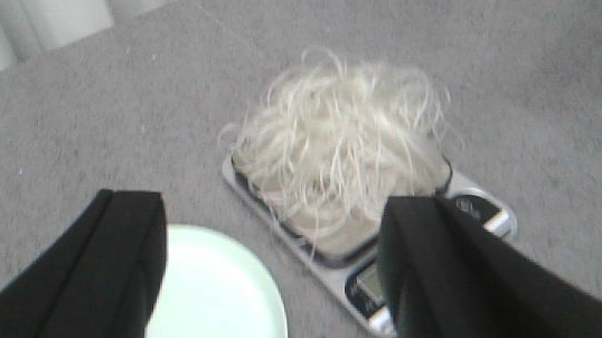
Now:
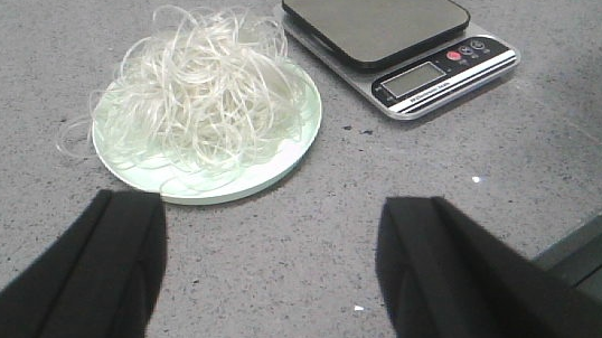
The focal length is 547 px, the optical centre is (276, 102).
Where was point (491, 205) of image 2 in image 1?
out of view
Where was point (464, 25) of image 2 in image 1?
[447, 184]
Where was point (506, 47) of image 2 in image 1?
[497, 208]
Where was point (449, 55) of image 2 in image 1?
hidden
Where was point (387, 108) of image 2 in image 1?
[367, 319]
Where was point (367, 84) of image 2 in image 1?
[340, 281]
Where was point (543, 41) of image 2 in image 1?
[536, 180]
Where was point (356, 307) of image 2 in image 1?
out of view
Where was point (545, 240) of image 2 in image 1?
out of view
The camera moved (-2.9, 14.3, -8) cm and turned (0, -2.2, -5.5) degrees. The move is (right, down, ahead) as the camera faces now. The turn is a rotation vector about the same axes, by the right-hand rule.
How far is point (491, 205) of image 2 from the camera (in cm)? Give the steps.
Match in image 1: out of view, so can't triangulate
Depth ≈ 38.6 cm
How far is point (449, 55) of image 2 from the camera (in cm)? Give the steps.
Match in image 1: hidden, so can't triangulate
Depth ≈ 48.3 cm
